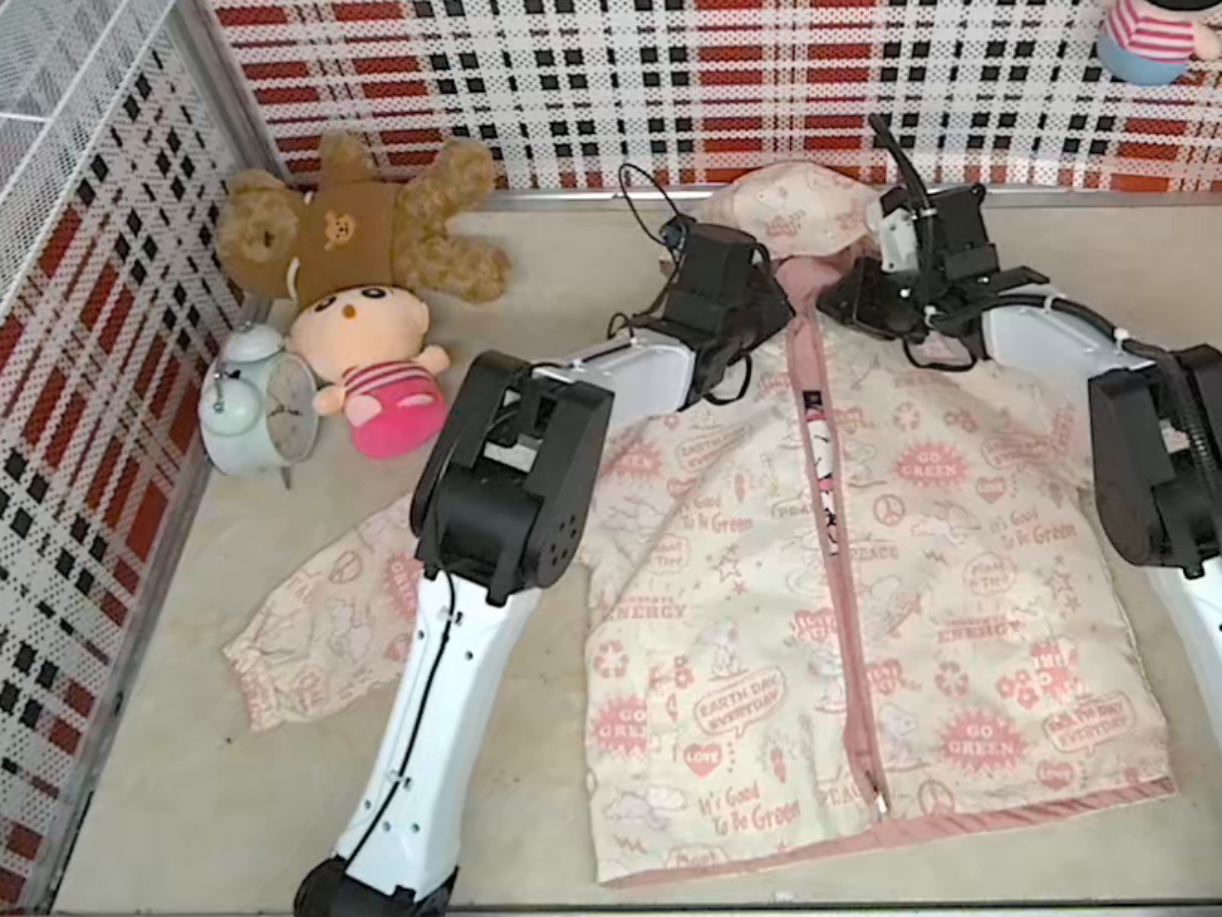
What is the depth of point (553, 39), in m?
1.128
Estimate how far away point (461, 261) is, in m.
1.075
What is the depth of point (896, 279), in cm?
102.5
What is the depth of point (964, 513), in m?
0.975
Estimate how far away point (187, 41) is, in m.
1.060
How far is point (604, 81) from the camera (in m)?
1.178
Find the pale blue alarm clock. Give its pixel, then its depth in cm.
(258, 406), 93.2 cm
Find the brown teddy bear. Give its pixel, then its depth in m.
(277, 237), 1.075 m
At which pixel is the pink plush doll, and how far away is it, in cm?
(374, 355), 101.1 cm
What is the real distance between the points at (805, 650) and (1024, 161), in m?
0.653
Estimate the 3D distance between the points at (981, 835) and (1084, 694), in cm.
14.0
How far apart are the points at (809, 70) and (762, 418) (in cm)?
38.6
